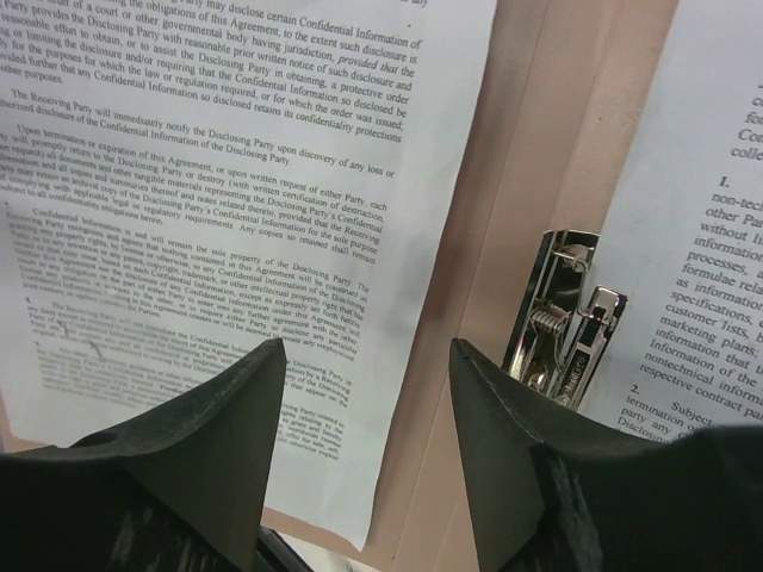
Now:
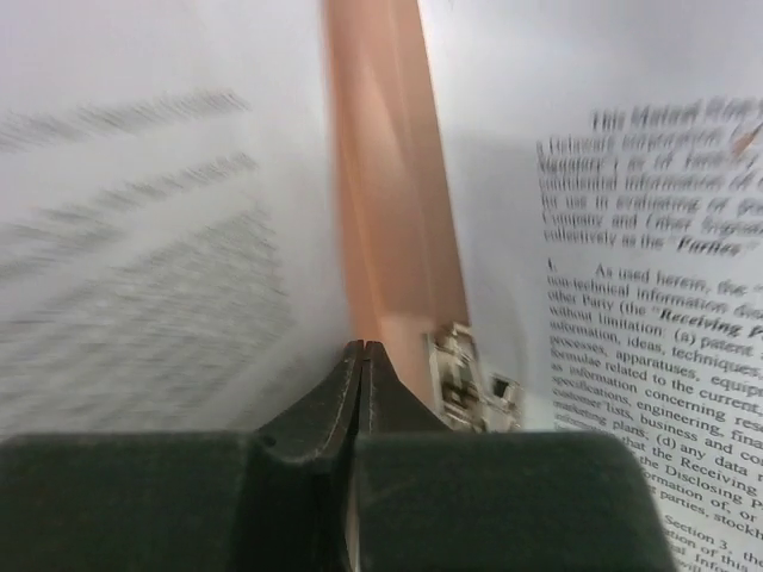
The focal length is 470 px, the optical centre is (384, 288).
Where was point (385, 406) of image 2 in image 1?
on the gripper
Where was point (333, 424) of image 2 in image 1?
on the gripper
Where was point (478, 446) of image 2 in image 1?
on the gripper
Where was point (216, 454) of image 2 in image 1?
on the gripper
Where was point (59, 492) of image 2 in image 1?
on the gripper
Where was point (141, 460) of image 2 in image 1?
on the gripper
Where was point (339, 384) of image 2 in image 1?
on the gripper
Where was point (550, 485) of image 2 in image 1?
on the gripper
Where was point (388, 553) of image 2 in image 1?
on the gripper
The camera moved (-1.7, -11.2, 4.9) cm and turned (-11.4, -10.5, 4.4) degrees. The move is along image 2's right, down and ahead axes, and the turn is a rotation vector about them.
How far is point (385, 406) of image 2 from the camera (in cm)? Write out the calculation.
Match in image 1: it moves with the camera, so can't triangulate
Depth ≈ 9.1 cm
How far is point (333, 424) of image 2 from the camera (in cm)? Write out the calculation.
Match in image 1: it moves with the camera, so can't triangulate
Depth ≈ 8.2 cm
